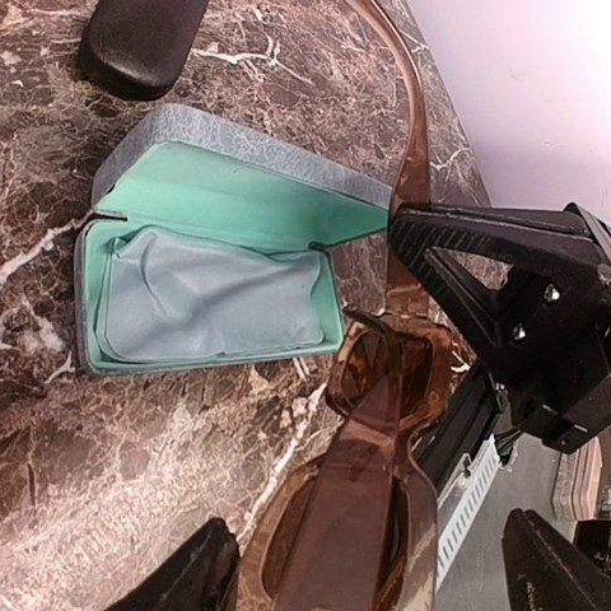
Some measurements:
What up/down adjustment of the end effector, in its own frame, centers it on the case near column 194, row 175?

2.8 inches up

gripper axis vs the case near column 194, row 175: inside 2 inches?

No

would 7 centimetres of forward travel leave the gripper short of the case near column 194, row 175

Yes

